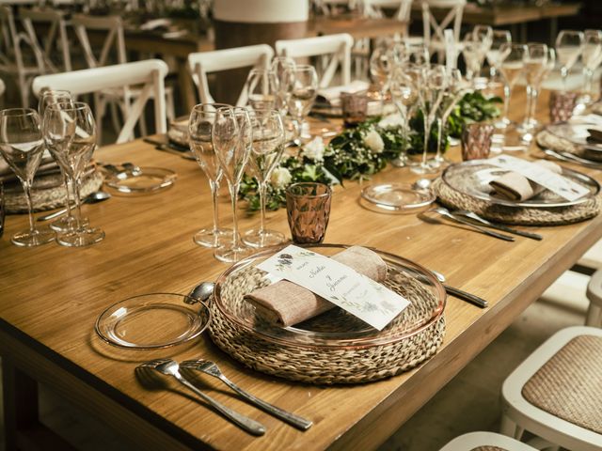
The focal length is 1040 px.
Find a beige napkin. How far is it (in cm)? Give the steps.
Position in the image: (308, 303)
Edge pixels: (258, 314), (382, 259)
Size in the image = √((382 − 258)² + (314 − 259)²) = 136 px
True size ≈ 18.4 cm
Distance from the camera = focal length × true size / size in the image = 1040 × 18.4 / 136 = 140.7 cm
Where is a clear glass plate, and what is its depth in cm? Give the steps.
Position in the image: (336, 318)
Edge pixels: (215, 304), (443, 306)
Size in the image = √((443 − 215)² + (306 − 304)²) = 228 px
True size ≈ 31.7 cm
Distance from the camera = focal length × true size / size in the image = 1040 × 31.7 / 228 = 144.6 cm
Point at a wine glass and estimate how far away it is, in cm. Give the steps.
Position in the image: (232, 167)
Edge pixels: (230, 107), (232, 261)
Size in the image = √((232 − 230)² + (261 − 107)²) = 154 px
True size ≈ 24.3 cm
Distance from the camera = focal length × true size / size in the image = 1040 × 24.3 / 154 = 164.1 cm
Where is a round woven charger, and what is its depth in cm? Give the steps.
Position in the image: (331, 355)
Edge pixels: (211, 336), (442, 338)
Size in the image = √((442 − 211)² + (338 − 336)²) = 231 px
True size ≈ 30.6 cm
Distance from the camera = focal length × true size / size in the image = 1040 × 30.6 / 231 = 137.8 cm
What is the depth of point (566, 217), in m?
1.868
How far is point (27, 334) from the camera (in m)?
1.453
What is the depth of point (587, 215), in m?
1.885
